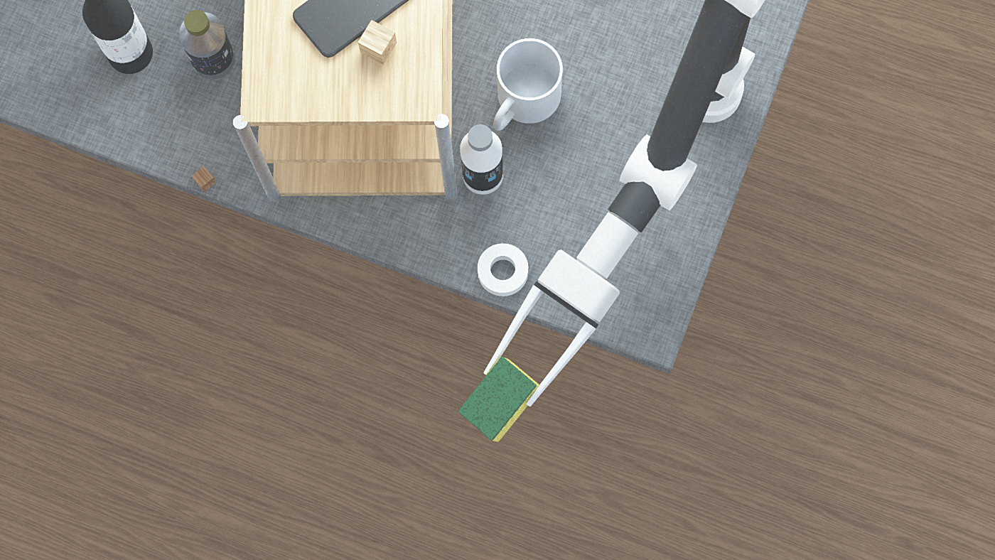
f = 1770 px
If you stretched a string from the bottle at (207,45) straight to the spot at (726,82), how long would it be?
[1] 1.0 m
[2] 1.5 m
[3] 0.4 m
[4] 0.7 m
[4] 0.7 m
Give the depth of the bottle at (207,45) relative to the camera.
[1] 3.6 m
[2] 2.2 m
[2] 2.2 m
Is the mug at (528,82) less than 1.7 m from the camera?
[1] Yes
[2] No
[2] No
What distance is the block at (203,178) from the camera at?
[1] 2.3 m
[2] 1.3 m
[1] 2.3 m
What depth would a depth sensor at the camera report for the sponge at (499,399)?
[1] 2.1 m
[2] 4.5 m
[3] 1.4 m
[4] 3.1 m
[1] 2.1 m
